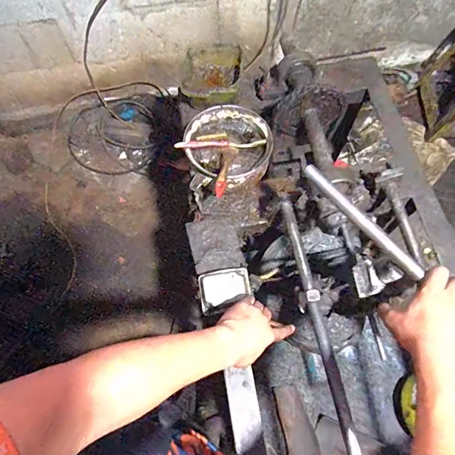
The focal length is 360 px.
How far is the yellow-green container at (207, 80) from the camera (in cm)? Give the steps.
Edge pixels: (211, 45), (211, 105)
Physical span across the line of sight ≈ 13.9 cm
Span in pixels = 105 - 45 = 60 px
Depth = focal length · physical span / span in pixels = 360 · 13.9 / 60 = 83.4 cm
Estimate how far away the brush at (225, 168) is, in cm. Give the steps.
Edge pixels: (231, 146), (215, 195)
Physical span across the line of sight ≈ 9.9 cm
Span in pixels = √((231 - 215)² + (195 - 146)²) = 52 px
Depth = focal length · physical span / span in pixels = 360 · 9.9 / 52 = 68.5 cm
